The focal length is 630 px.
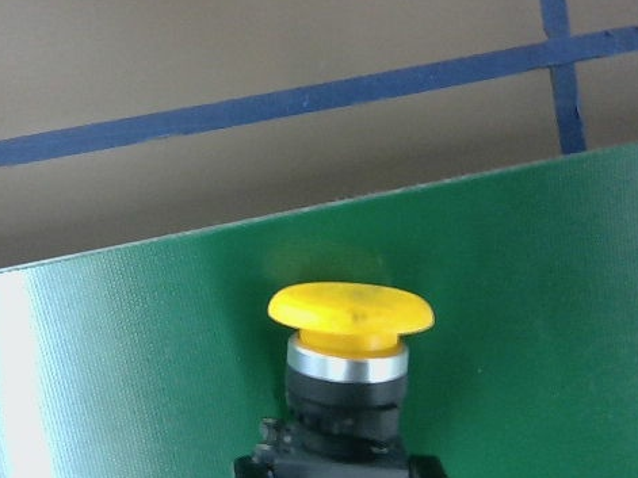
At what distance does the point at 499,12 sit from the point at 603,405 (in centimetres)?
15.1

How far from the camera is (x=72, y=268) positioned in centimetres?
17.0

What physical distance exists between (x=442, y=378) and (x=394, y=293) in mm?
32

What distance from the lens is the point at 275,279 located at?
0.17 meters

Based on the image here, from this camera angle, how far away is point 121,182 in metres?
0.24

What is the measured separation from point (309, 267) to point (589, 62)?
0.503ft

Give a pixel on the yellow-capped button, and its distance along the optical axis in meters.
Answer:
(350,310), 0.153 meters

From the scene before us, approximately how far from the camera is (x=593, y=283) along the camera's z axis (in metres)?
0.18

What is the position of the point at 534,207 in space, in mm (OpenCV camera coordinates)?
(60, -9, 180)

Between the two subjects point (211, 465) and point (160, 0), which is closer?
point (211, 465)

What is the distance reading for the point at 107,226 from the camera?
0.783 ft

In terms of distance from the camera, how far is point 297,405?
0.506 feet

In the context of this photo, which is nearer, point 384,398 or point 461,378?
point 384,398

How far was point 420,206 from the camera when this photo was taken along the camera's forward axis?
177 mm

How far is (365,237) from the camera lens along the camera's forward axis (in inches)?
6.92

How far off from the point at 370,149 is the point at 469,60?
0.168 feet

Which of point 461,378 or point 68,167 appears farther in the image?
point 68,167

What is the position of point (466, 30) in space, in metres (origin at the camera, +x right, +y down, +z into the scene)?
(0.057, -0.080, 0.249)
